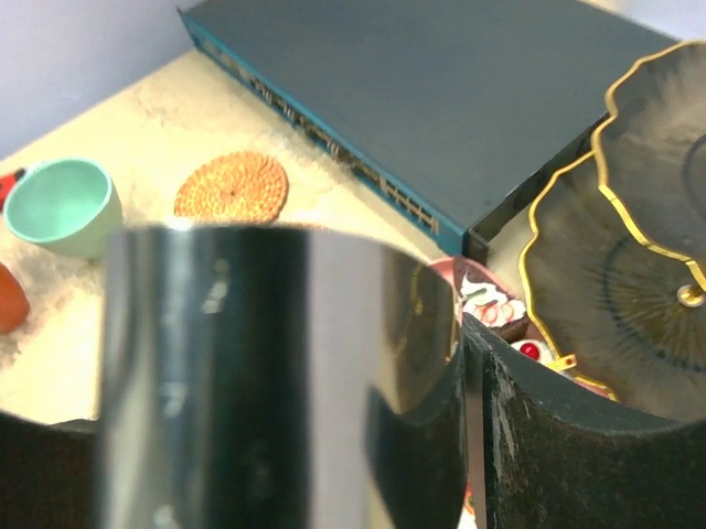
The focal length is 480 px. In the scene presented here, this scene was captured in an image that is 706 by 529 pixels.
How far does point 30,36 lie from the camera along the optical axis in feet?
1.704

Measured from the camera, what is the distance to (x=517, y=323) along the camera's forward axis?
30.8 centimetres

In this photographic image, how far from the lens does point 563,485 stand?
0.193 feet

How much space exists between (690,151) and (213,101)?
1.486ft

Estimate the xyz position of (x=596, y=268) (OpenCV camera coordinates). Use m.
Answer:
(0.180, 0.003, 0.344)

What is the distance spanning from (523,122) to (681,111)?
13.8 cm

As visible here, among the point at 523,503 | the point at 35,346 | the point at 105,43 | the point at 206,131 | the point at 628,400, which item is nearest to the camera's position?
the point at 523,503

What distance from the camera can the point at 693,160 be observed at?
251 mm

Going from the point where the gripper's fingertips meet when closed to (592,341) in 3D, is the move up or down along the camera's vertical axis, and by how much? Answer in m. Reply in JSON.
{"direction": "down", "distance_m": 0.033}

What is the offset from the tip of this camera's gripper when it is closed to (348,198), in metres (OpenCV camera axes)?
(-0.010, -0.076, 0.281)

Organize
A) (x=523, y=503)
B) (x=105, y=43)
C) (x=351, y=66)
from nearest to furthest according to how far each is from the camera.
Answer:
(x=523, y=503)
(x=351, y=66)
(x=105, y=43)

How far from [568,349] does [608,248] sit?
105 millimetres

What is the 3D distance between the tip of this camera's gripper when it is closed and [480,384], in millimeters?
50

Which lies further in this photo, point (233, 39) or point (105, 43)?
point (105, 43)

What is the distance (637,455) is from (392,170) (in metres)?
0.352

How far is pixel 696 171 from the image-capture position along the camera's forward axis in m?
0.247

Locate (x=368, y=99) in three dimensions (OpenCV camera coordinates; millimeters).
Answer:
(15, -148, 432)

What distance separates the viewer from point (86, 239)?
39.6cm

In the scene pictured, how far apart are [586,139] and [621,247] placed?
0.095 metres

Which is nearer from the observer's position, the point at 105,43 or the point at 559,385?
the point at 559,385

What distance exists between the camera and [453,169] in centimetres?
37.4

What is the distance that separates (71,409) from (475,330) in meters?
0.357

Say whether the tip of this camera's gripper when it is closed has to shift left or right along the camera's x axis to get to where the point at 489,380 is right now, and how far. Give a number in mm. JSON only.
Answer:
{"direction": "right", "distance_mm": 22}

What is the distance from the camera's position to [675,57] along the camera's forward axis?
10.52 inches

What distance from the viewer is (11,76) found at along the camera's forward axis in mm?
531

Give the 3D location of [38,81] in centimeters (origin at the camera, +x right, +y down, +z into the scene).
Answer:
(-34.7, -20.3, 54.7)

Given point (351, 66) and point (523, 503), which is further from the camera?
point (351, 66)
